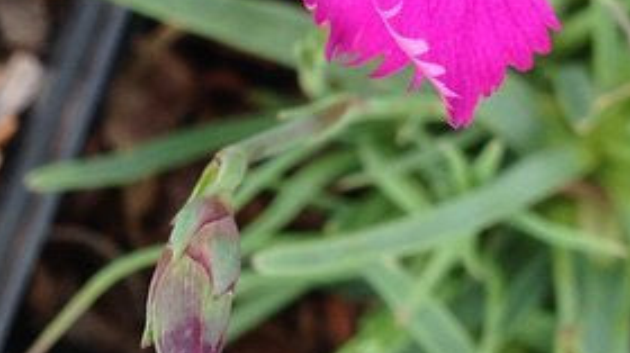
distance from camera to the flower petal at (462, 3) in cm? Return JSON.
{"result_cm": 14.9}
